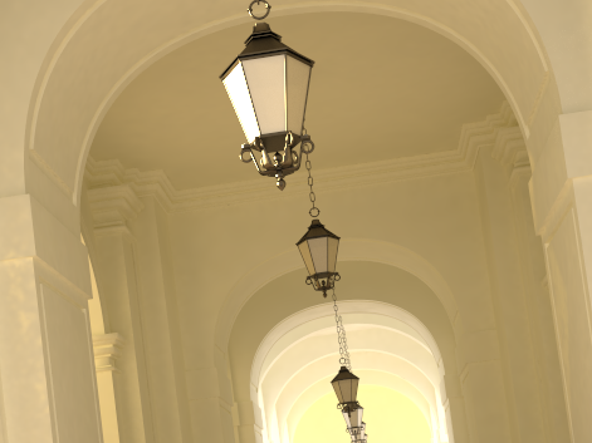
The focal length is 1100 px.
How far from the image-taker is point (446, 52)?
42.3ft

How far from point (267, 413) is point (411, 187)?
14.1 m

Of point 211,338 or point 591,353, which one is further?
point 211,338

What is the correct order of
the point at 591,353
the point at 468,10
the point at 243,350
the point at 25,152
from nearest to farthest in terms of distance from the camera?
the point at 591,353 → the point at 25,152 → the point at 468,10 → the point at 243,350

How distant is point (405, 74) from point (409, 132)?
6.43ft

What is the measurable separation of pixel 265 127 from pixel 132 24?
3136 mm

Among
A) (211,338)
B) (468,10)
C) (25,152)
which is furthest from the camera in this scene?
(211,338)

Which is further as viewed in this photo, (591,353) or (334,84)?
(334,84)

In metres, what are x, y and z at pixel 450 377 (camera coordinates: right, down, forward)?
(2.82, 2.81, 19.92)

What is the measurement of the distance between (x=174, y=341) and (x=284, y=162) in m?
9.76

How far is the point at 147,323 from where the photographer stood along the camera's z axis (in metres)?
15.0

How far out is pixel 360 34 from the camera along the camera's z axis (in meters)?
12.2

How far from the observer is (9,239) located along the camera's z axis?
7.50 m

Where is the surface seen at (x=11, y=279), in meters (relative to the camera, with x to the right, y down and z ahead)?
(-1.91, 0.39, 7.47)

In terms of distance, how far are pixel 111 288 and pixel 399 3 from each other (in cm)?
673

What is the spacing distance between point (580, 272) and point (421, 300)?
1305cm

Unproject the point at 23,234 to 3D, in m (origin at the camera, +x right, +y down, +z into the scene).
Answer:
(-1.83, 0.09, 7.50)

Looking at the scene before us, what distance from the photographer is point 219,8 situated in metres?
9.00

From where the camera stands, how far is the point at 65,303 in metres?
8.15

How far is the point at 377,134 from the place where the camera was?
49.7 feet

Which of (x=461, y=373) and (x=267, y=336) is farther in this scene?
(x=267, y=336)

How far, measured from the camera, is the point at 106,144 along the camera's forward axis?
1424 cm

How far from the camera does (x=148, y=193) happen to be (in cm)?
1545
